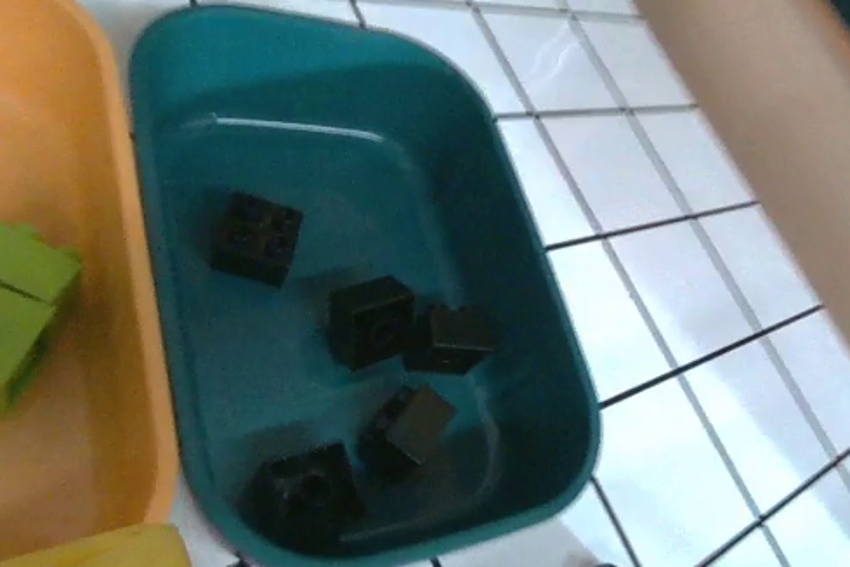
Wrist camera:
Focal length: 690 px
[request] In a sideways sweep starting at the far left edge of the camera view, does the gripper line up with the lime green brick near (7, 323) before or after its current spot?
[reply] before
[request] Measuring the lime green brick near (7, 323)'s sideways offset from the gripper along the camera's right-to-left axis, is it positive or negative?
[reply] positive
